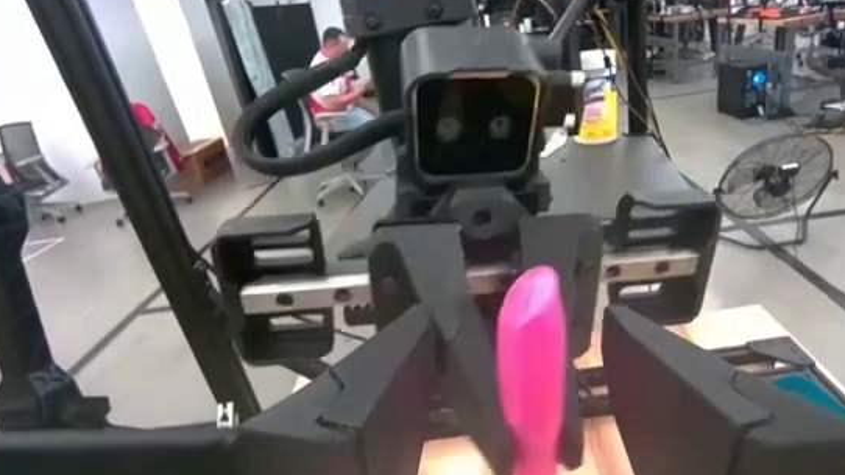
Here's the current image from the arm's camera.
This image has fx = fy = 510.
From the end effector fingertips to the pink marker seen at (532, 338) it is 0.2 inches.
